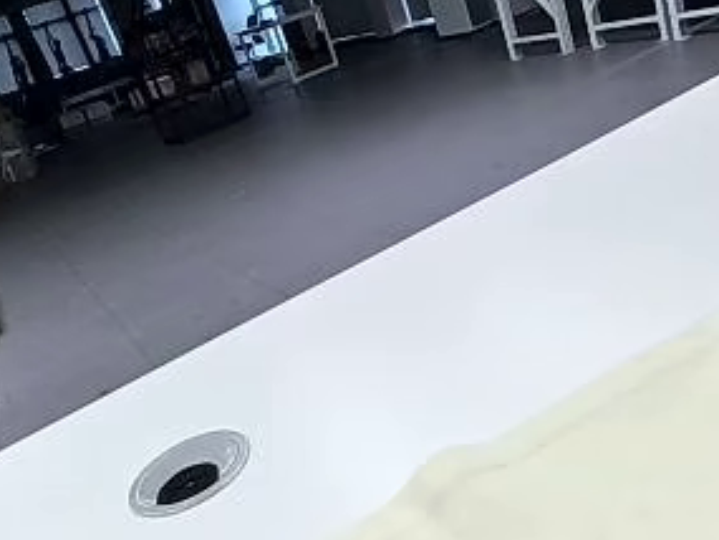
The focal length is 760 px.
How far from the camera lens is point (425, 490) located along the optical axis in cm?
32.3

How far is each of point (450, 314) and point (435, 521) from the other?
0.648 ft

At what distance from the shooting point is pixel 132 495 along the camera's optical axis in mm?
413

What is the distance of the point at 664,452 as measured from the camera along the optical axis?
28.9cm

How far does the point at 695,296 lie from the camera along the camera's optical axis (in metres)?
0.396

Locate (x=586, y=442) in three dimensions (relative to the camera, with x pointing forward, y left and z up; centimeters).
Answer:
(31.3, -9.6, -7.3)

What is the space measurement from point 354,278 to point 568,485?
1.063ft

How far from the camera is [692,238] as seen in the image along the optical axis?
0.460 metres

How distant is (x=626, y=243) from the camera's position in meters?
0.489

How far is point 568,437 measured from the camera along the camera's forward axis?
321mm

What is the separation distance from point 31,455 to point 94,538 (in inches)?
5.48

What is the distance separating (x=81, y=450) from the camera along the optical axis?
48.4 centimetres

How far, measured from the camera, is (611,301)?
0.424 m

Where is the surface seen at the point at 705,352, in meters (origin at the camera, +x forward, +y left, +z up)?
(0.344, -0.162, -0.038)

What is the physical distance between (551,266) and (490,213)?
0.443 ft

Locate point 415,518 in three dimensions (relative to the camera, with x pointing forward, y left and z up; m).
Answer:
(0.309, -0.023, -0.102)
